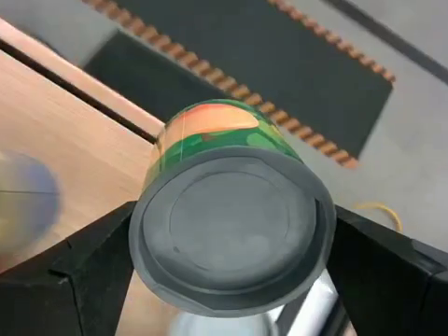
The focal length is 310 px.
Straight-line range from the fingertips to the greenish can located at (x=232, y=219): 13 millimetres.
